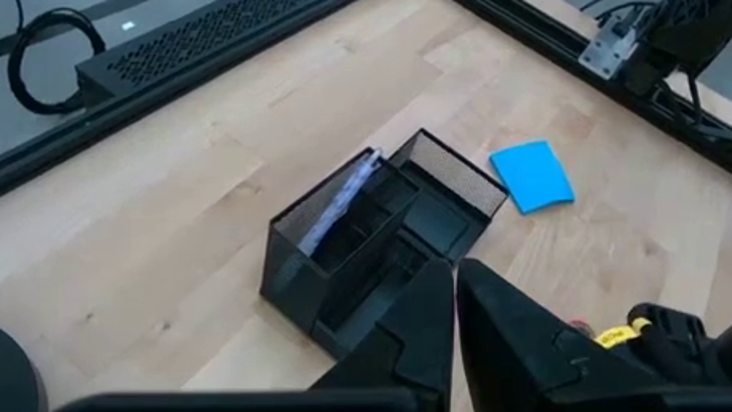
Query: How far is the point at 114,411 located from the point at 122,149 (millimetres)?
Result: 463
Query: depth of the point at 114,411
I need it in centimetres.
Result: 3.7
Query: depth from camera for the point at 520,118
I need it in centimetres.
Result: 60.4
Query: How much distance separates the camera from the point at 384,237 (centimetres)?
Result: 38.4
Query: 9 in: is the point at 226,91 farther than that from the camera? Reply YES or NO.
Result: YES
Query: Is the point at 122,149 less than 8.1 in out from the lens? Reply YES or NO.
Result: NO
